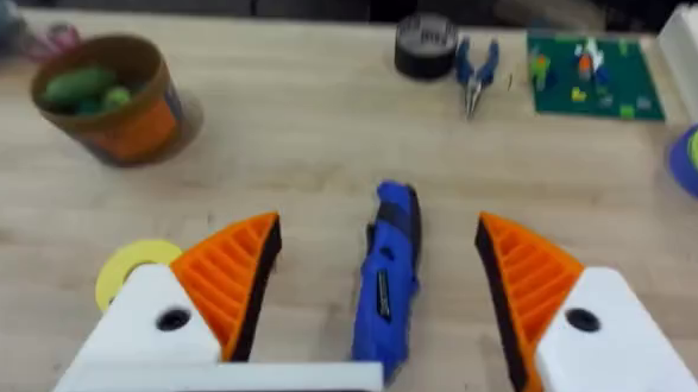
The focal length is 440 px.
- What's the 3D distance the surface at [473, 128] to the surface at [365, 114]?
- 6 inches
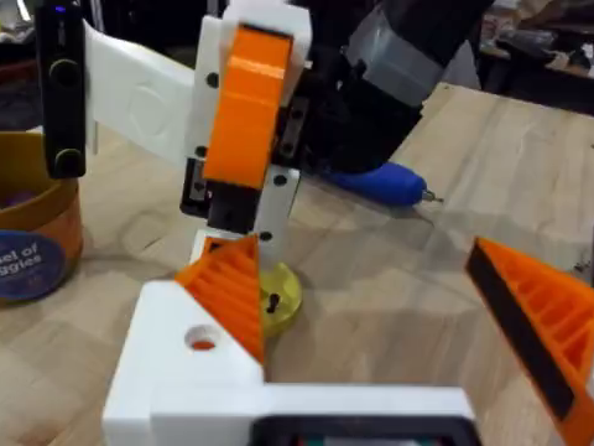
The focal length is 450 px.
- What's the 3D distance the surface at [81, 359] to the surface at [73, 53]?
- 9 inches
